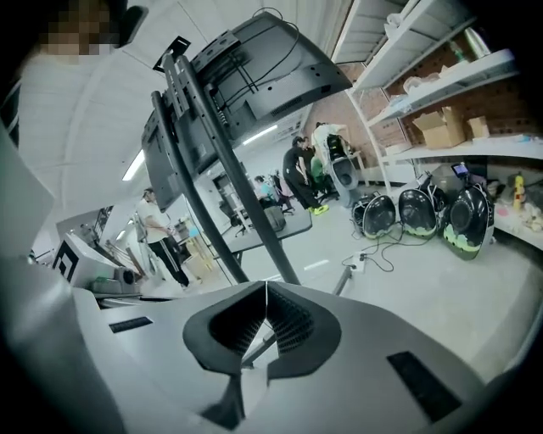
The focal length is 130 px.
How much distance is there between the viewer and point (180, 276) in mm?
1670

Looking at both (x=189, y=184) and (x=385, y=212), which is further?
(x=385, y=212)

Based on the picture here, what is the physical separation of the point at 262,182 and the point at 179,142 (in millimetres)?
2708

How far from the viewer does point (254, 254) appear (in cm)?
201.6

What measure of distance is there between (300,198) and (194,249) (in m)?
2.14

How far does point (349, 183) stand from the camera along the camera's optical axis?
1.68m

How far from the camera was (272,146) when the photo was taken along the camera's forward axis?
4.39 m

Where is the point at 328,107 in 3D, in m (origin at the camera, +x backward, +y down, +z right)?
(-2.343, -2.626, 1.405)

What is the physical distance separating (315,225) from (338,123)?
250.3cm

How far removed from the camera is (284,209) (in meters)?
3.38

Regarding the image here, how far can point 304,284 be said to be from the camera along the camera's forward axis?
3.181ft

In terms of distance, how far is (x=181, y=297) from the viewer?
5.330 ft

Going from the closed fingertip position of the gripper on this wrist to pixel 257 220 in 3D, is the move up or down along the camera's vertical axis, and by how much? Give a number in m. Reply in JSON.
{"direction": "up", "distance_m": 0.044}

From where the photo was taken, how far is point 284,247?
174.3 centimetres

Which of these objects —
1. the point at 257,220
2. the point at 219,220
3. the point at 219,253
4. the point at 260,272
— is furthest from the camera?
the point at 219,220

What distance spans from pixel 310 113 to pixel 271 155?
6.397 ft

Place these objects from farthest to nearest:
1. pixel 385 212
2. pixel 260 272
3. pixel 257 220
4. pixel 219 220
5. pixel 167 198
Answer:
pixel 219 220
pixel 260 272
pixel 385 212
pixel 167 198
pixel 257 220

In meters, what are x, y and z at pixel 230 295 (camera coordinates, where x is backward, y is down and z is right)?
(-0.082, 0.056, -0.028)

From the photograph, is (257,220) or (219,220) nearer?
(257,220)

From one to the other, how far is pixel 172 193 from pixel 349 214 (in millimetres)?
1969

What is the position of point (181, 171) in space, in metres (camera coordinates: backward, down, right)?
(-0.415, -0.173, -0.327)

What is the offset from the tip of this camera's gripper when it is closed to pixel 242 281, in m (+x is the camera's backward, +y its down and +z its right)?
(-0.395, 0.215, -0.107)

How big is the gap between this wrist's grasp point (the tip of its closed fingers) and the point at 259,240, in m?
0.42

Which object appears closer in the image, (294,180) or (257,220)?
(257,220)

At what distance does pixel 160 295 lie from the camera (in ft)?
6.50

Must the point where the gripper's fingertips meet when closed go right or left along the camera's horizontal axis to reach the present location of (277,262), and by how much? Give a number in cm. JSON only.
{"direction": "right", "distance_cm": 3.3}

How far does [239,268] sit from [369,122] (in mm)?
1792
